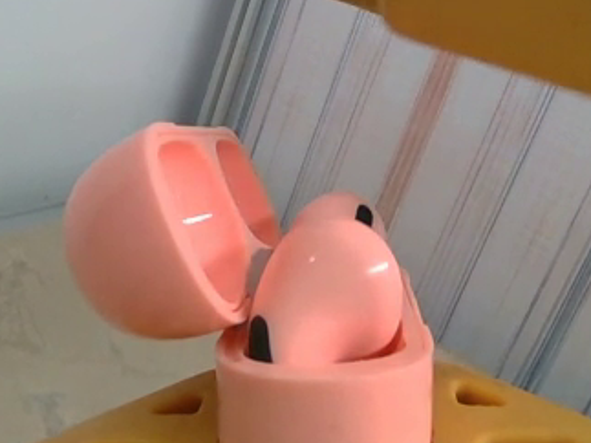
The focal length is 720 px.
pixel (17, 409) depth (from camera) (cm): 50.0
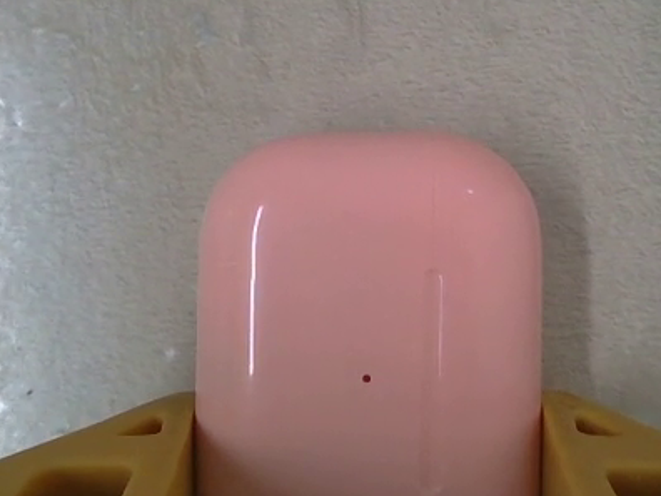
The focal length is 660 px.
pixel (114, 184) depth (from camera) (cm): 10.2
